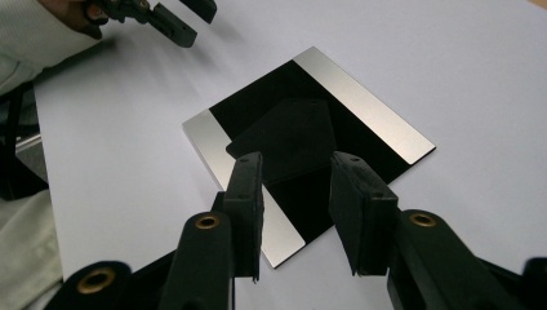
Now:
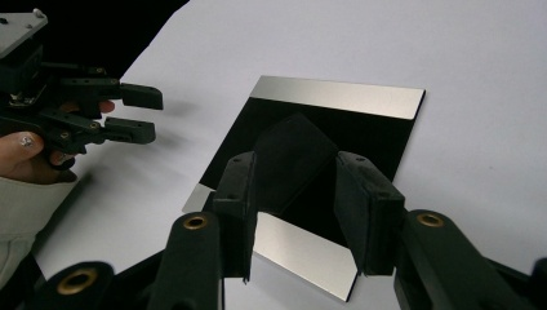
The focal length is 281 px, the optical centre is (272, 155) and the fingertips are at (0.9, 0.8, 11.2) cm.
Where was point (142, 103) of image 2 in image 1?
[194, 7]
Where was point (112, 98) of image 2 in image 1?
out of view
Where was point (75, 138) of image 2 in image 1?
[121, 6]
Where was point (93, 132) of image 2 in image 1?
[140, 10]
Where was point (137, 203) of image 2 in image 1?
[146, 94]
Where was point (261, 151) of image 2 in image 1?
[275, 119]
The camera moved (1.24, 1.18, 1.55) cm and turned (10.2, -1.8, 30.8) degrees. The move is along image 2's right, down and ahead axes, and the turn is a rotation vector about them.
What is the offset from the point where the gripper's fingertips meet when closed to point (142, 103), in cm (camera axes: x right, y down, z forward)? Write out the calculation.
Same point in image 1: (194, 7)
Lens distortion: small
With the camera's turn undone = (194, 7) rotated by (-10.2, 1.8, -30.8) degrees = (160, 118)
Disparity in x = 160 - 142 = 18 px
Pixels from centre = 160 - 272 = -112 px
Depth = (focal length × move right - pixels from centre × move ahead) / disparity = (281 × 1.24 - (-112) × 1.55) / 18 = (348.44 - (-173.6)) / 18 = 522.04 / 18 = 29.0 cm
Right of the camera = (x - centre x) × depth / focal length = (142 - 272) × 29.0 / 281 = -13.4 cm
Down from the camera = (y - centre y) × depth / focal length = (103 - 155) × 29.0 / 281 = -5.4 cm
From the fingertips = (right, down, depth) - fingertips = (-13.4, -5.4, 29.0) - (0.9, 0.8, 11.2) = (-14.3, -6.2, 17.8) cm
Would closing now pinch that exact spot? no
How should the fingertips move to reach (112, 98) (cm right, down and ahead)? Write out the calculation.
Same point in image 1: out of view, so can't triangulate
Depth ≈ 28.4 cm
Right of the camera = (x - centre x) × depth / focal length = (112 - 272) × 28.4 / 281 = -16.2 cm
Down from the camera = (y - centre y) × depth / focal length = (98 - 155) × 28.4 / 281 = -5.8 cm
From the fingertips = (right, down, depth) - fingertips = (-16.2, -5.8, 28.4) - (0.9, 0.8, 11.2) = (-17.1, -6.6, 17.2) cm
Would closing now pinch that exact spot? no
